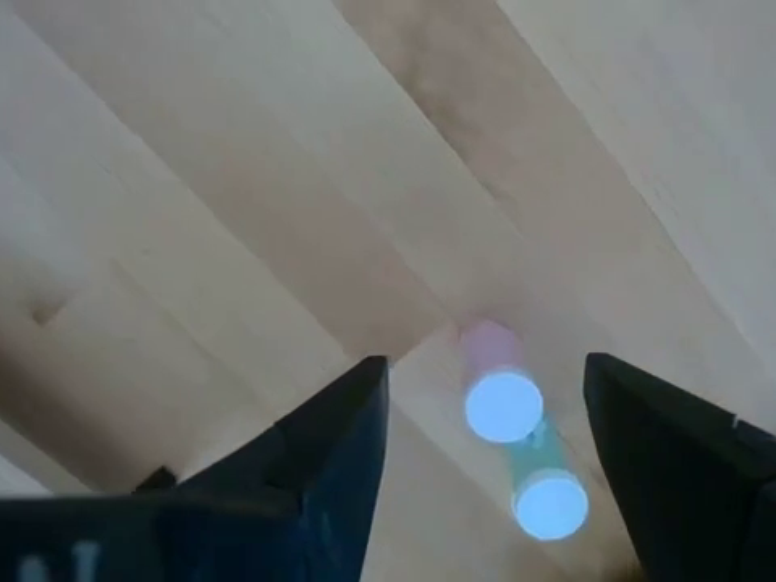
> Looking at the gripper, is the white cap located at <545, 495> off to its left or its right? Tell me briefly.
Hmm, right.
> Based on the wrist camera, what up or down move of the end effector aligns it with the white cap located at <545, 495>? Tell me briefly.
The white cap located at <545, 495> is 7.9 cm down.
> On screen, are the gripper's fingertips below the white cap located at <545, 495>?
No.
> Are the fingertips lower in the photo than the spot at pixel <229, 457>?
No.
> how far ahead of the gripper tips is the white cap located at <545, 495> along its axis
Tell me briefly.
I'd say 5.2 cm.
